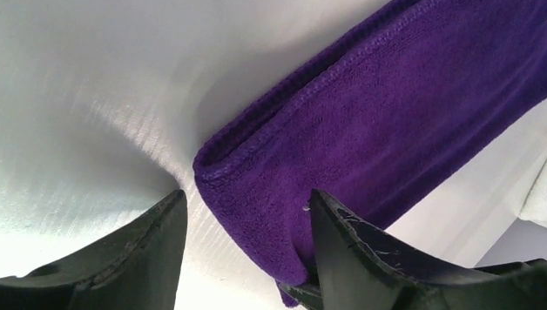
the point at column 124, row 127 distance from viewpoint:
11.7 cm
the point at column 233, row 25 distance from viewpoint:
12.1 cm
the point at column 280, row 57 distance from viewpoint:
14.0 cm
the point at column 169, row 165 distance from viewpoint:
13.7 cm
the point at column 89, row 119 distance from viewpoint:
10.8 cm
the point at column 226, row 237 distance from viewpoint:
18.4 cm
